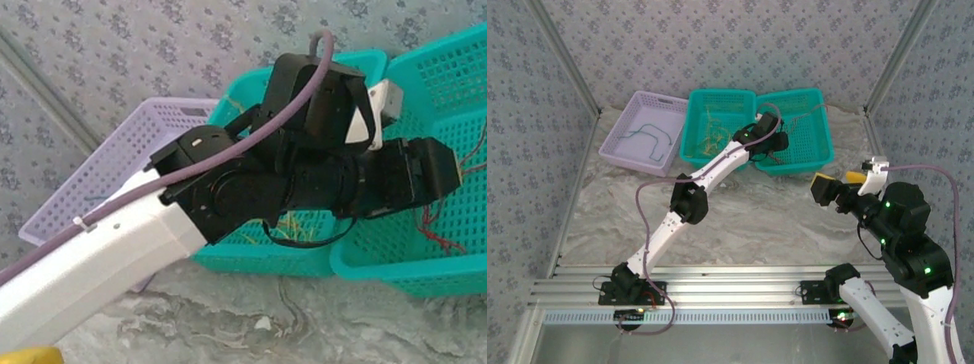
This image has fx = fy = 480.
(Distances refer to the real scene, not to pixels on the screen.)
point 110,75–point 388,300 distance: 68.3 centimeters.
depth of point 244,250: 50.7 centimeters.
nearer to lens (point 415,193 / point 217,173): Point 217,173.
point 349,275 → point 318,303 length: 12.8 centimeters.
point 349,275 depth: 43.1 centimeters.
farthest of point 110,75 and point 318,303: Point 110,75.
